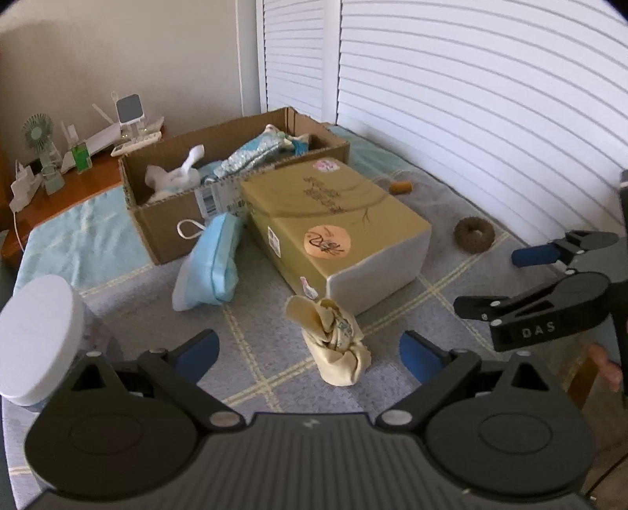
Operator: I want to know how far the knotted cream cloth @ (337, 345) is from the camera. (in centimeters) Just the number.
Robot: 16.6
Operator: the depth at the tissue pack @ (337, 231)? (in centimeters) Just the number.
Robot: 18.8
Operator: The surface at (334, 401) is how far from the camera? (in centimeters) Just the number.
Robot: 16.9
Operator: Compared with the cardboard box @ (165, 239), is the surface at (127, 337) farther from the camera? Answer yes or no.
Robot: no
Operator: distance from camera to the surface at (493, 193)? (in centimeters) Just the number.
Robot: 30.9
